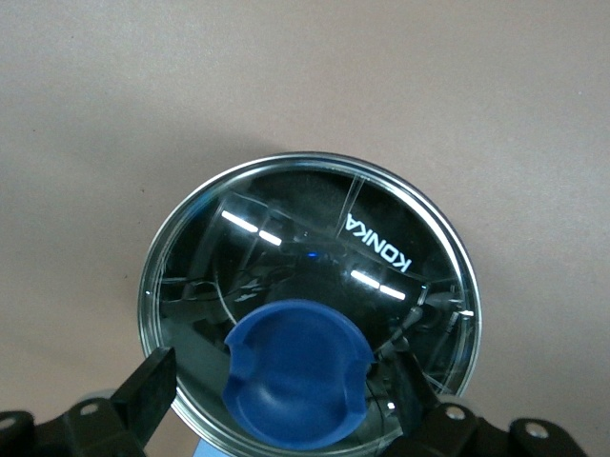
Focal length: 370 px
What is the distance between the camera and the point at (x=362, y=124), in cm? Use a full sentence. The point at (x=362, y=124) is at a depth of 24.6 centimeters.
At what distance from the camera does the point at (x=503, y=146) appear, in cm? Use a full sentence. Measured from the camera, the point at (x=503, y=146) is 24.1 centimeters away.
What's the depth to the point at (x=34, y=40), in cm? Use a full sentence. Looking through the camera, the point at (x=34, y=40) is about 25.3 centimeters away.
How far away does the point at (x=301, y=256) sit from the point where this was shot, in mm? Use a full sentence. In this image, the depth of the point at (x=301, y=256) is roughly 213 millimeters.
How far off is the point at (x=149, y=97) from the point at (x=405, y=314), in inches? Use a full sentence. The estimated distance from the point at (x=149, y=97) to the point at (x=405, y=314) is 8.6 inches.
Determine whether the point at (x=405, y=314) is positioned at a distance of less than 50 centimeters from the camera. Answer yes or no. yes
